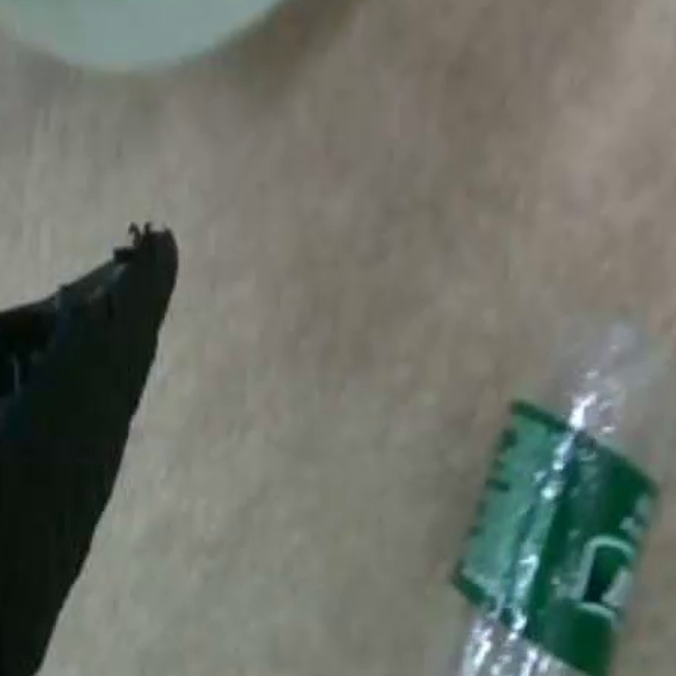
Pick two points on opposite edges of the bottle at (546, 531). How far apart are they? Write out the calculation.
Actual span ≈ 5.4 cm
Opposite edges: (477, 513), (636, 555)
Span in pixels = sqrt((636 - 477)^2 + (555 - 513)^2) = 164 px
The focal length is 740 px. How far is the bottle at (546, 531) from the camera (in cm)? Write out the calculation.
Distance = focal length * actual span / span in pixels = 740 * 5.4 / 164 = 24.4 cm
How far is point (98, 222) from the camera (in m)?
0.38
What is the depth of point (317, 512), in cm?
31.6
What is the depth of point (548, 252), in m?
0.33
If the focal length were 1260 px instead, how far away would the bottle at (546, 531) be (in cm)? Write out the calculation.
Distance = focal length * actual span / span in pixels = 1260 * 5.4 / 164 = 41.5 cm
